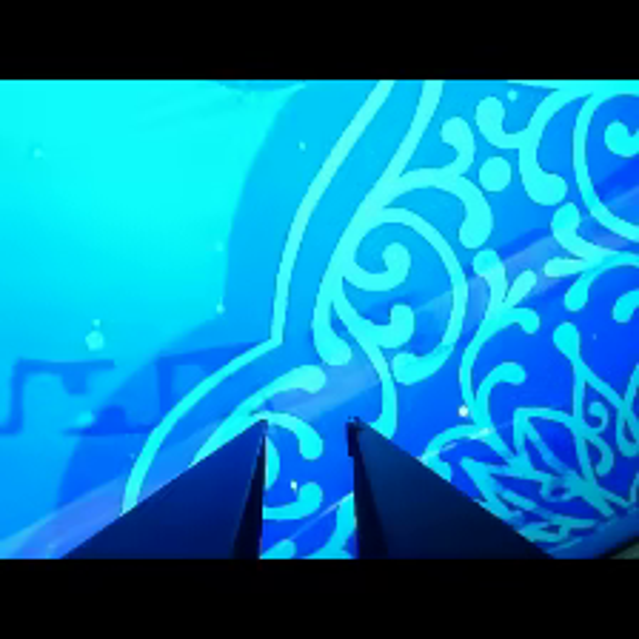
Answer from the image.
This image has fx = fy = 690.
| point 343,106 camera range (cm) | 25.7 |
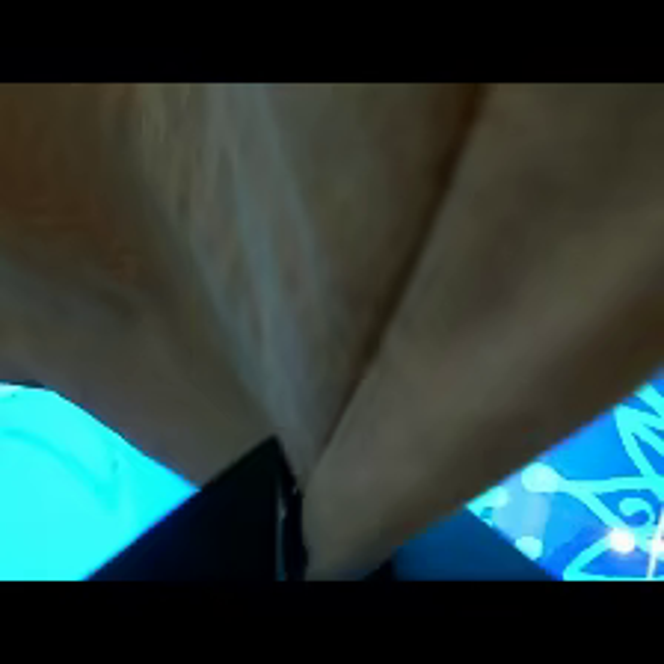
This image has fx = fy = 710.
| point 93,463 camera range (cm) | 26.6 |
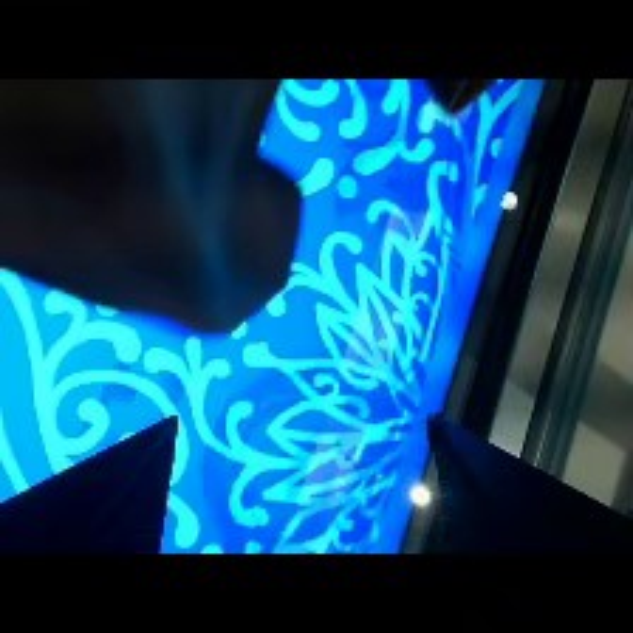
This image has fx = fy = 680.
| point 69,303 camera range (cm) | 33.8 |
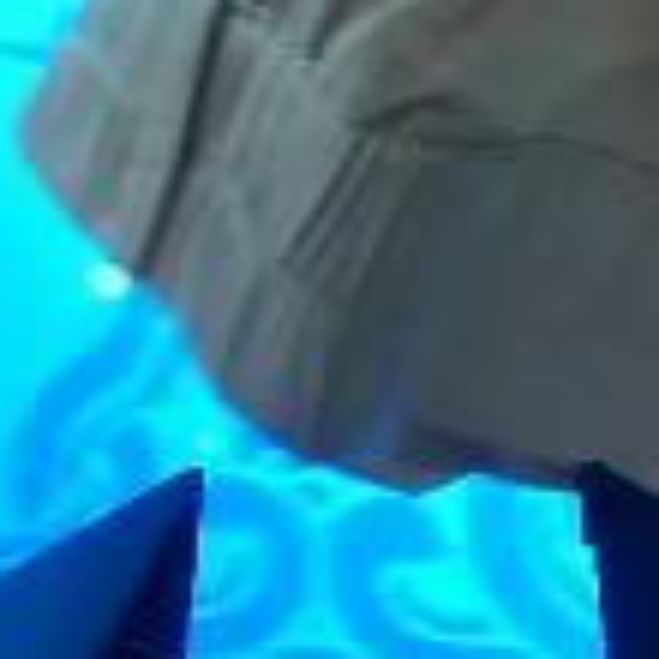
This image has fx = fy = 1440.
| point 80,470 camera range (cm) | 35.9 |
